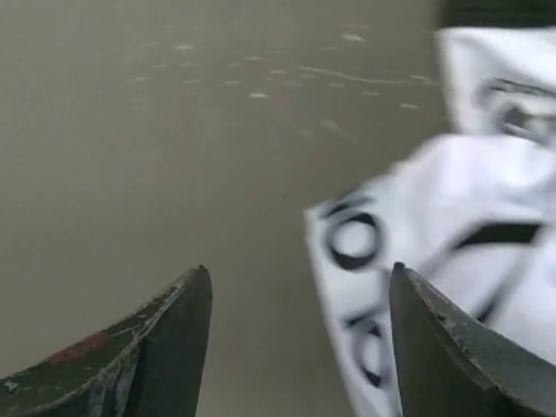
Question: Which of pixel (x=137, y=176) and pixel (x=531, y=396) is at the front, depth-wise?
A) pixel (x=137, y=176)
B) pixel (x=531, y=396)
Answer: B

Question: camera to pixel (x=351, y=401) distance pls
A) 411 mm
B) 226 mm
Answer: B

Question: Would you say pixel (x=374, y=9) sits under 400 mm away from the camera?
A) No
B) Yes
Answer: B

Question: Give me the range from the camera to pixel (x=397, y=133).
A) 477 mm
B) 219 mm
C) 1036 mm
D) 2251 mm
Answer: B

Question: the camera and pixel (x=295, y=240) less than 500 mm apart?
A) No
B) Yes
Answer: B

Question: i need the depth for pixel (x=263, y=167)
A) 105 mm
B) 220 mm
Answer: B

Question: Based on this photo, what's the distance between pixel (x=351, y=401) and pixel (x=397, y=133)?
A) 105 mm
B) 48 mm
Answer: A

